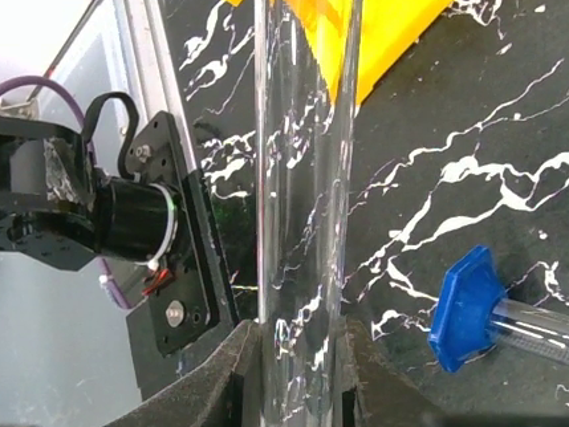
Could you work out the distance between point (198, 240) and point (206, 265)? Give it in cm. Number only.
2.1
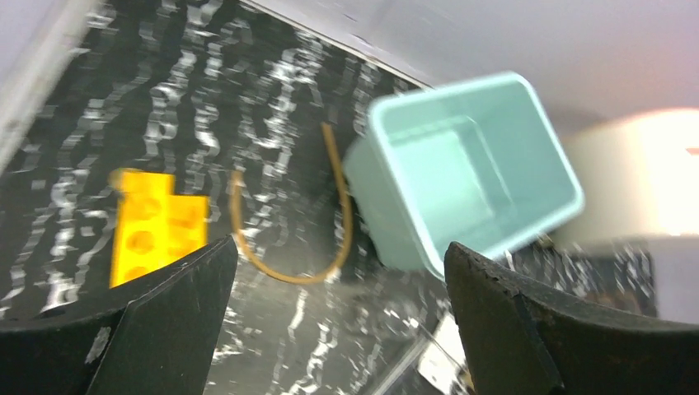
Could you work out the distance between the amber tubing at pixel (297, 280) and the teal bin at pixel (387, 214)? Give it in cm. Number only.
14.2
